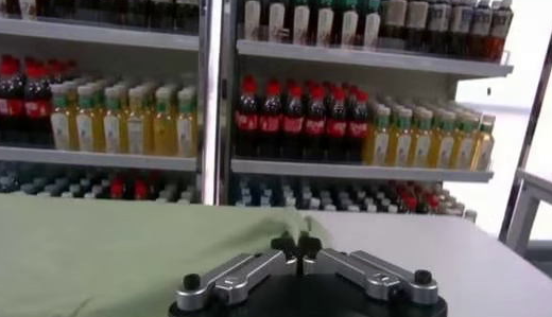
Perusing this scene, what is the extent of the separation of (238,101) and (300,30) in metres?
0.286

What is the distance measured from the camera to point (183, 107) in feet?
3.524

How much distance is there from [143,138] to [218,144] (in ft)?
0.880

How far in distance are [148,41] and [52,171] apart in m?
0.649

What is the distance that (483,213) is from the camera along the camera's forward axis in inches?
70.96

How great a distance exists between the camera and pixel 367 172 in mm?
1119

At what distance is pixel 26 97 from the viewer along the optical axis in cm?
103.4

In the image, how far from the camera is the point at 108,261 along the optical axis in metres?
0.410

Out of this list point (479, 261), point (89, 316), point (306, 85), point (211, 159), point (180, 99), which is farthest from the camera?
point (306, 85)

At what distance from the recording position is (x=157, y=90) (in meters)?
1.084

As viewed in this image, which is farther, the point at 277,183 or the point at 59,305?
the point at 277,183

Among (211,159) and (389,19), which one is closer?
(211,159)

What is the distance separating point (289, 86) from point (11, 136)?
856mm

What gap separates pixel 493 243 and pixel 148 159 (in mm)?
906

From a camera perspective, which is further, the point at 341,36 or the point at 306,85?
the point at 306,85

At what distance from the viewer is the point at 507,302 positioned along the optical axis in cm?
38.6

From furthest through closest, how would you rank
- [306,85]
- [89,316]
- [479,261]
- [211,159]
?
[306,85] → [211,159] → [479,261] → [89,316]

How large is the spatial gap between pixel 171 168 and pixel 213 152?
19.0 cm

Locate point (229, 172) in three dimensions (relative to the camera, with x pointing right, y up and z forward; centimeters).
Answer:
(-14.1, -4.2, 108.2)

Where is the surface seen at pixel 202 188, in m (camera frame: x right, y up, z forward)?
(-0.206, -0.083, 0.988)

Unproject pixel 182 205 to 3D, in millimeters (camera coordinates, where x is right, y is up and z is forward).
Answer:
(-152, -76, 573)

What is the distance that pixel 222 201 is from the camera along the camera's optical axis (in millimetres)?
1066

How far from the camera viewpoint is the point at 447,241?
0.521 meters
